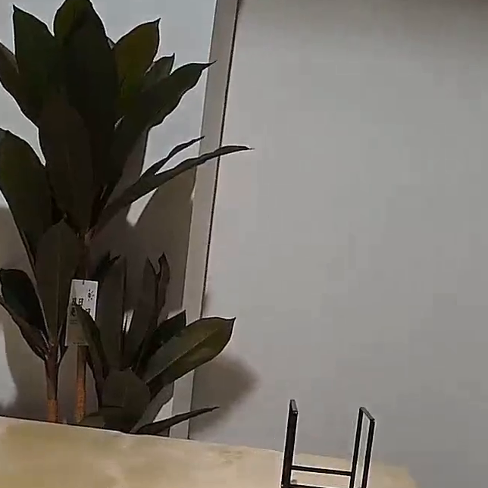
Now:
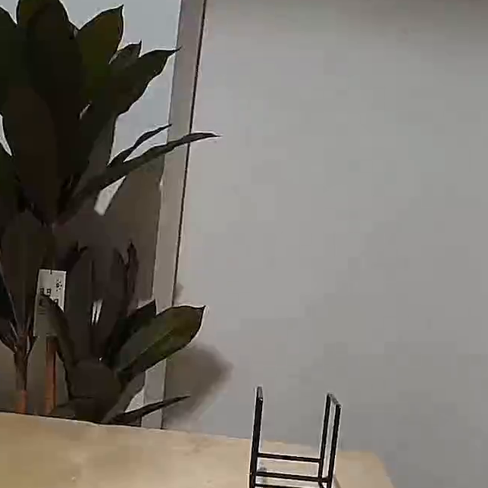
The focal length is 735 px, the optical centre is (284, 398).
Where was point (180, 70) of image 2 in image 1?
[212, 84]
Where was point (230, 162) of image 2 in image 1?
[260, 174]
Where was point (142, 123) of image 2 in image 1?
[174, 135]
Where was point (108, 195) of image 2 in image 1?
[140, 206]
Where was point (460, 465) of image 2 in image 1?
[486, 479]
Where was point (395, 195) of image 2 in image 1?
[425, 208]
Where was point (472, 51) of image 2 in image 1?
out of view
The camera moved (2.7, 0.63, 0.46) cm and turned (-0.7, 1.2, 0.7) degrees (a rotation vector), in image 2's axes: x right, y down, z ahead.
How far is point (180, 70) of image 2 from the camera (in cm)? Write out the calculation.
In image 1: (212, 84)
Lens distortion: too large to triangulate
Depth by eye ≈ 150.3 cm
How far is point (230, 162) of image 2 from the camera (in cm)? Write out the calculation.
In image 1: (260, 174)
Lens distortion: small
With the camera's turn undone = (260, 174) rotated by (0.7, -1.2, -0.7) degrees = (242, 164)
Disparity in x = 242 - 230 = 12 px
Pixels from centre = 242 - 284 = -42 px
Depth = (focal length * move right - pixels from centre * move ahead) / disparity = (735 * 2.7 - (-42) * 0.46) / 12 = (1984.5 - (-19.32)) / 12 = 2003.82 / 12 = 167.0 cm
